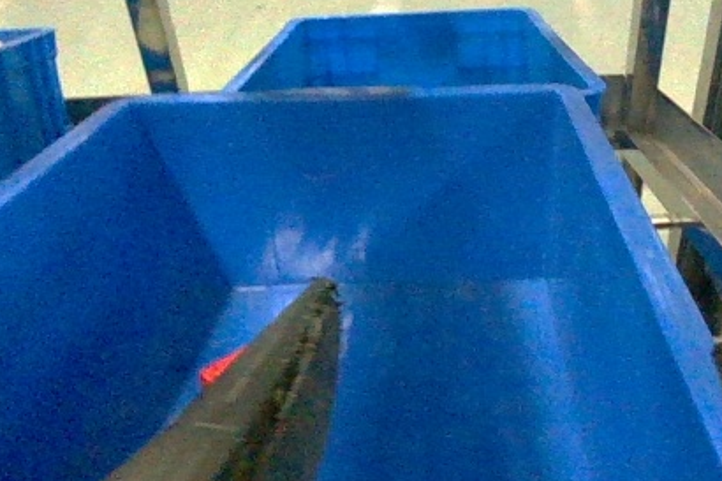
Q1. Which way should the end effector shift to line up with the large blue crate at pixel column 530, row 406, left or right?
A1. Right

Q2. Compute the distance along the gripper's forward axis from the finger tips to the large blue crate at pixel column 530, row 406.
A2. About 242 millimeters

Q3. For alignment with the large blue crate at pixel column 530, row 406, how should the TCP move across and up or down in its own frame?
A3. Right: 30 millimeters / down: 313 millimeters

